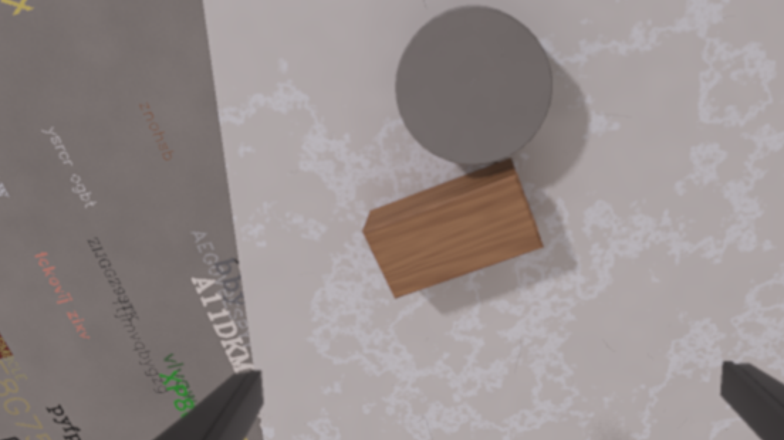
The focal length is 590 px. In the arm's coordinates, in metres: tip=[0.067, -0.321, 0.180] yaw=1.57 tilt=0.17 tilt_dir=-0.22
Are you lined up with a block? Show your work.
Block: at (452, 229)
Where the gripper would land: (477, 201)
Gap right in the image ≈ -0.009 m
Gap up in the image ≈ -0.011 m
Image right, in the arm's axes = (cos(yaw), sin(yaw)) = (cos(1.57), sin(1.57)) = (0.001, 1.000)
Image up, in the arm's axes = (-sin(yaw), cos(yaw)) = (-1.000, 0.001)
Move = gap right * image right + gap up * image up = -0.009 * (0.001, 1.000) + (-0.011) * (-1.000, 0.001) = (0.011, -0.009) m
Goal = tip + move = (0.067, -0.321) + (0.011, -0.009) = (0.078, -0.330) m
Distance to move = sqrt(0.011^2 + (-0.009)^2) = 0.014 m
Lined up (within 0.02 m)? 0.014 < 0.02, so yes
